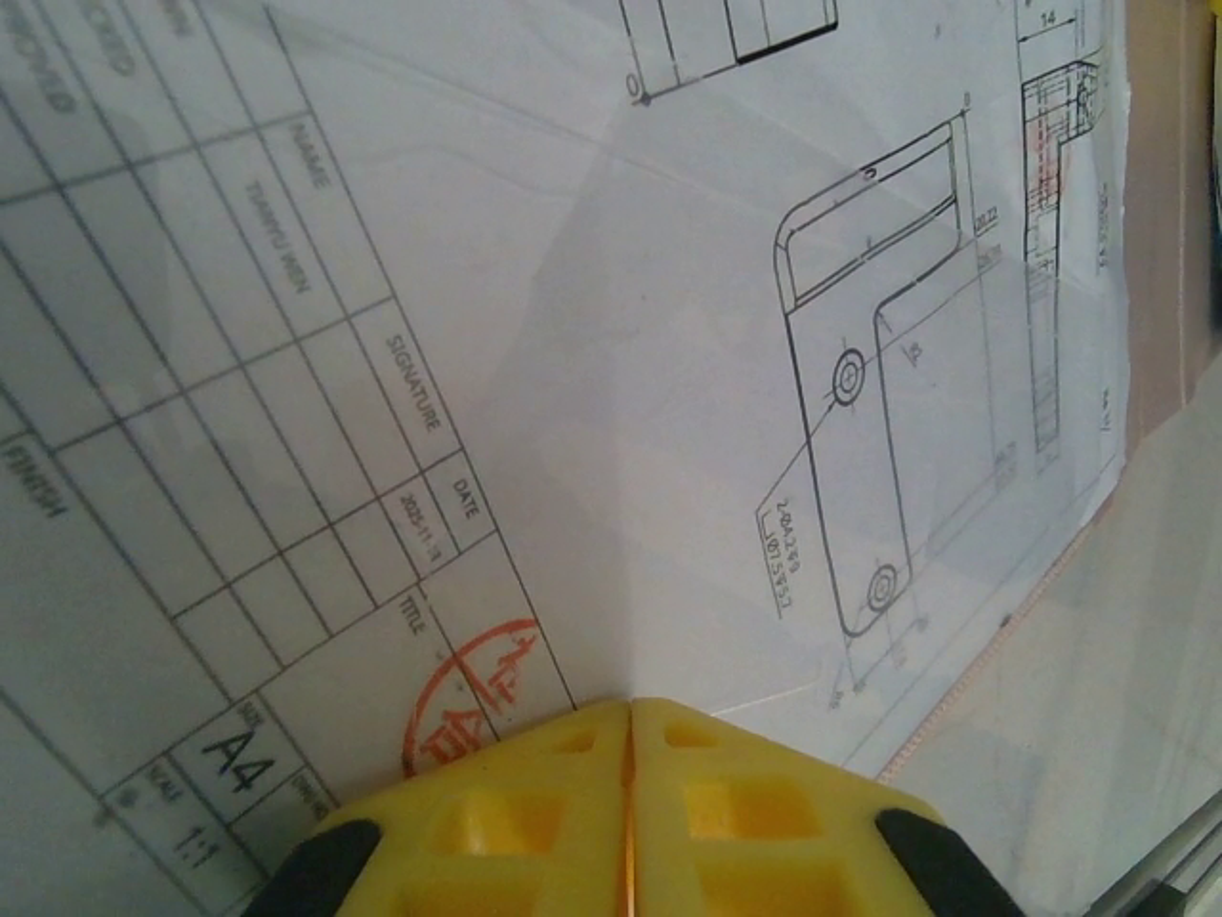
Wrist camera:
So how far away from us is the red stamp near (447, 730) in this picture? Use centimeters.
7.8
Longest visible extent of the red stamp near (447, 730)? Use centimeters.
2.0
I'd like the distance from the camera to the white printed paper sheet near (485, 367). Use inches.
2.8
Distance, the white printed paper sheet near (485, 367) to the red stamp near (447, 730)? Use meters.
0.038
